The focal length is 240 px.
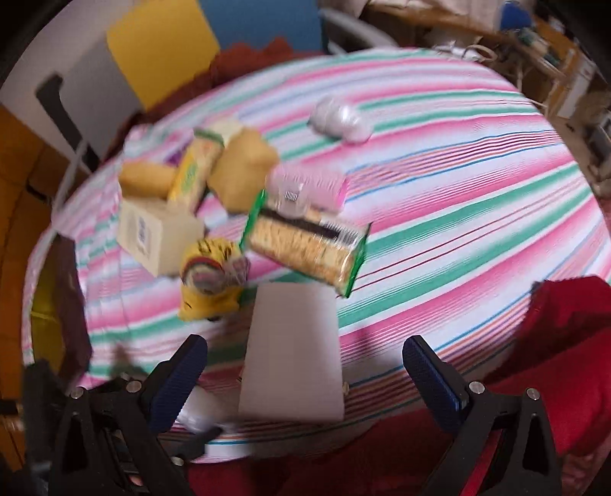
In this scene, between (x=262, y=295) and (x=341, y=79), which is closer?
(x=262, y=295)

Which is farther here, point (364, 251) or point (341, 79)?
point (341, 79)

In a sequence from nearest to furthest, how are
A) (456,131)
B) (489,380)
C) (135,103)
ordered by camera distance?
(489,380)
(456,131)
(135,103)

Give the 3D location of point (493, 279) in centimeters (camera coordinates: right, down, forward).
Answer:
(15.8, 1.2, 14.9)

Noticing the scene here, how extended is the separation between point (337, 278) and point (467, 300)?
0.349 feet

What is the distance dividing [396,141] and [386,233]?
0.109 m

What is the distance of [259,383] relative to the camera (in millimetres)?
115

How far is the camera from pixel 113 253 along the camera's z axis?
24.3 cm

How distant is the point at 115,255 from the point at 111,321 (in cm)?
9.0

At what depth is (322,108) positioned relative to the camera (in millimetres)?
199

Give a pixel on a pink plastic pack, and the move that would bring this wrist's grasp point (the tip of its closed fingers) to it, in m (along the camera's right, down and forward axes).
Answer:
(309, 187), offset (0.003, -0.093, 0.033)

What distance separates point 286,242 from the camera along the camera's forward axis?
0.171 meters

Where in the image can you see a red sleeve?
(564, 343)

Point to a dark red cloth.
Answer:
(248,57)

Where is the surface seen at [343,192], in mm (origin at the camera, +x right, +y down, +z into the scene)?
(30, -58, 176)

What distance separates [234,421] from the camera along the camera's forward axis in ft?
0.520

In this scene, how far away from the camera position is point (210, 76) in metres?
0.480

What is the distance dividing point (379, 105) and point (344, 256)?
0.206 meters

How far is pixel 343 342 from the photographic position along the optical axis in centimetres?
16.4

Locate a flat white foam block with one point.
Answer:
(294, 351)

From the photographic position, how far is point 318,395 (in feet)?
0.366
